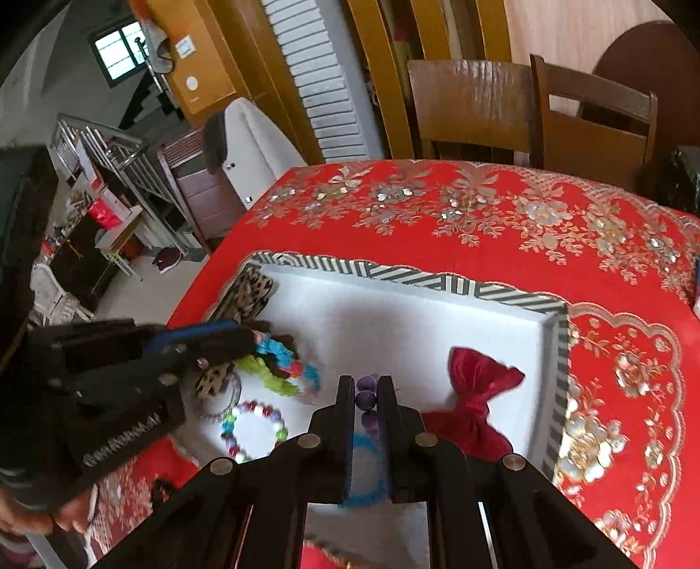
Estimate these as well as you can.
1. Checking: how far is the red bow at (480, 375) from my camera right now (meters)? A rough figure will do. Leave out the unit.
0.19
2. Is the white striped-rim tray at (404, 277) more than 0.35 m from where the picture was taken?
Nope
3. Depth of the spot at (224, 288) from the viewer (meters)? A rough figure will do. Leave out the unit.
0.36
4. Find the distance between the spot at (528, 423) and the red bow at (480, 375). (in meters) A rough figure will do. Leave out the unit.
0.06
